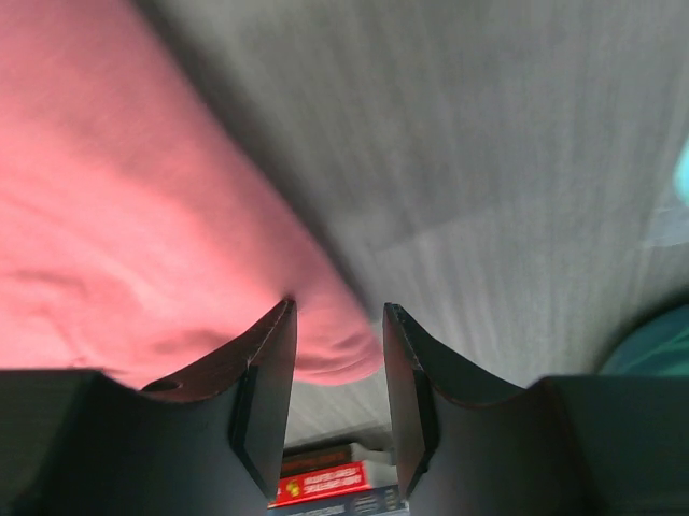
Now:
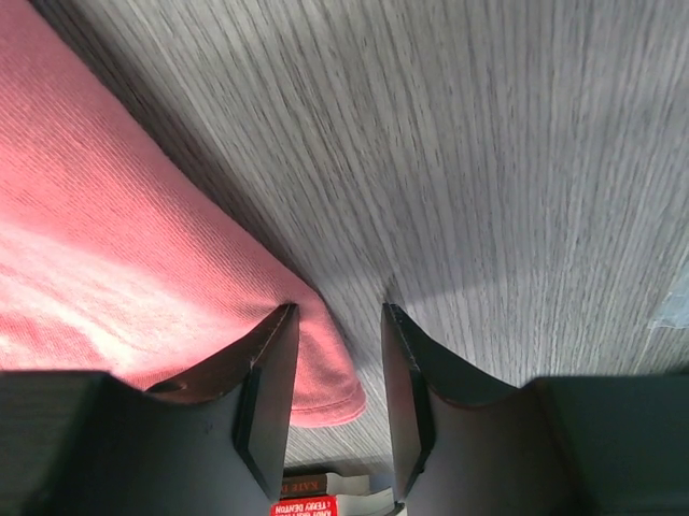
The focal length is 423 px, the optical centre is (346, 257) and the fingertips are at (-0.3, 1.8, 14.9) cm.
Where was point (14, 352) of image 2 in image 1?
[65, 305]
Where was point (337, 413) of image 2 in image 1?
[358, 370]
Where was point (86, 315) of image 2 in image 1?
[129, 266]
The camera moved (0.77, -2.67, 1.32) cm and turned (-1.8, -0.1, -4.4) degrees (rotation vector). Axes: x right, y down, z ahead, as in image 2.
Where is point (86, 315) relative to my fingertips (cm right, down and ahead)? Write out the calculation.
Match in image 1: (129, 266)
Lens distortion: small
With the camera's turn undone = (129, 266) rotated by (1.8, 0.1, 4.4) degrees = (130, 236)
Shift in y = 236 − 315 = -79 px
Pixels from centre = 236 − 257 = -21 px
Depth = (focal length × move down − pixels from centre × move ahead) / shift = (423 × (-2.67) − (-21) × 1.32) / (-79) = (-1129.41 − (-27.72)) / (-79) = -1101.69 / (-79) = 13.9 cm
Right of the camera = (x − centre x) × depth / focal length = (86 − 346) × 13.9 / 423 = -8.5 cm
Down from the camera = (y − centre y) × depth / focal length = (315 − 257) × 13.9 / 423 = 1.9 cm
Offset = (right, down, depth) − fingertips = (-8.5, 1.9, 13.9) − (-0.3, 1.8, 14.9) = (-8.2, 0.1, -1.0) cm
Would the fingertips close on that exact spot? no
